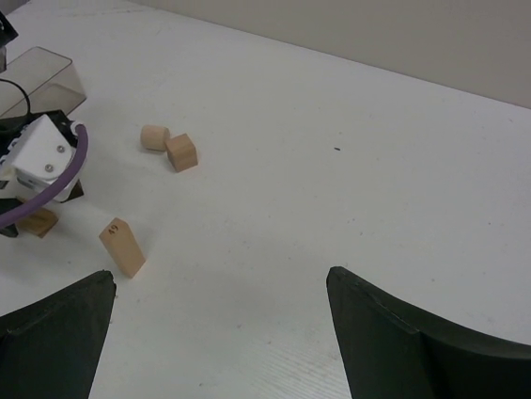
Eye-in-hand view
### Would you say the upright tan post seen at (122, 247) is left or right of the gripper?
Left.

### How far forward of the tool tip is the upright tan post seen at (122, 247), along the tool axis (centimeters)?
12.8 centimeters.

